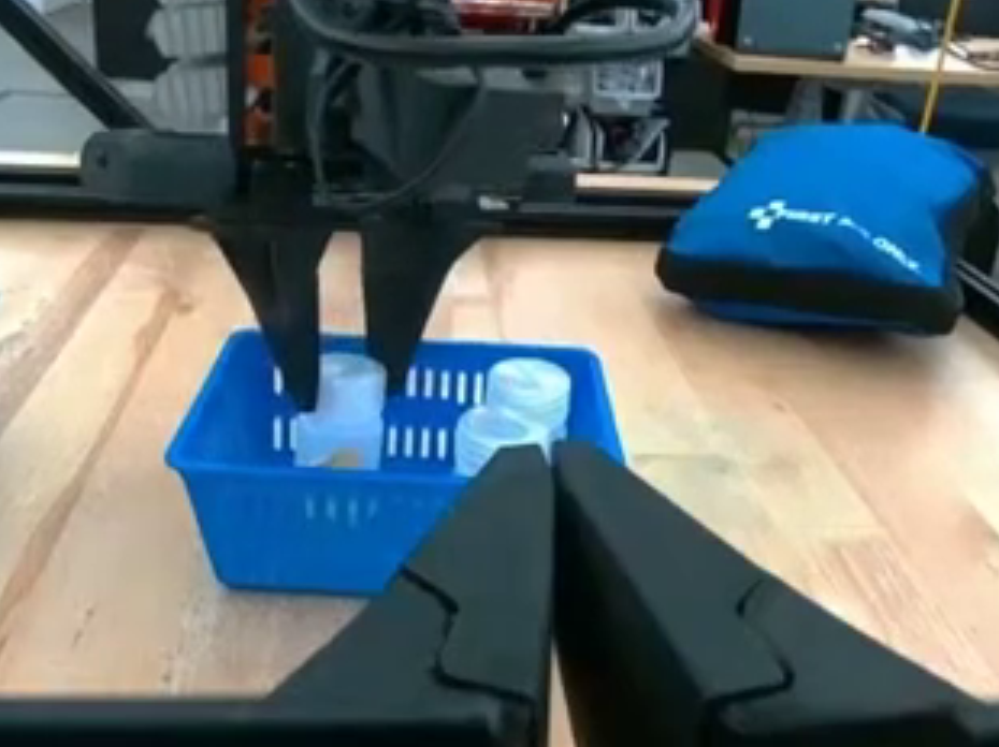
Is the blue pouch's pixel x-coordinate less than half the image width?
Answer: no
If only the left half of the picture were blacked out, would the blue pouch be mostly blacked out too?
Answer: no
